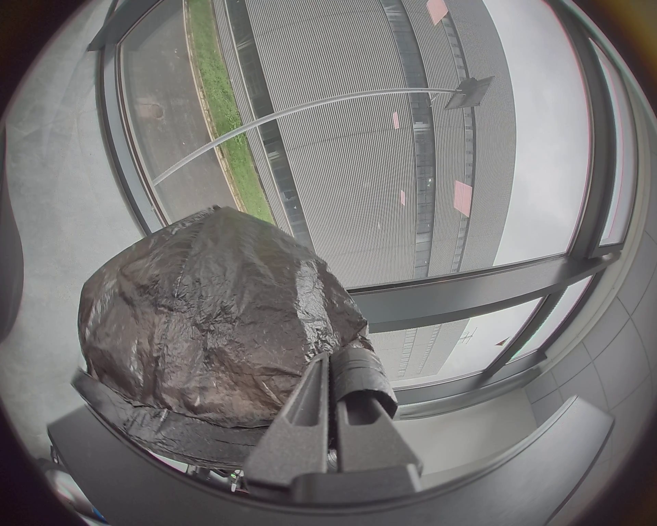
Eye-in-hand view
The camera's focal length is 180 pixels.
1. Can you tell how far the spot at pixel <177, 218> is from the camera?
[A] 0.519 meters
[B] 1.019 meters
A
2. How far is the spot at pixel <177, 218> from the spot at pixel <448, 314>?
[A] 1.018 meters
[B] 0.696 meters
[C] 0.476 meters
A
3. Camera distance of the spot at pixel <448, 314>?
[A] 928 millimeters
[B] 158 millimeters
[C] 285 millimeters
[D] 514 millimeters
D
